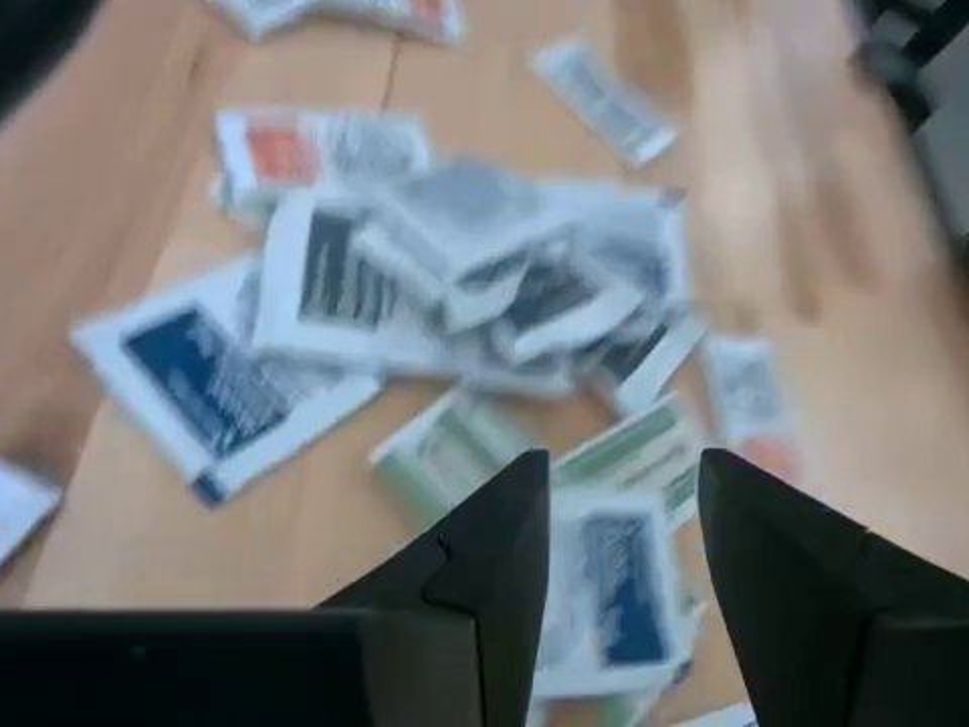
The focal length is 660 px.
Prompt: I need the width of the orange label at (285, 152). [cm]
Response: 1.7 cm

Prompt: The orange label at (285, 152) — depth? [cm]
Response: 18.8 cm

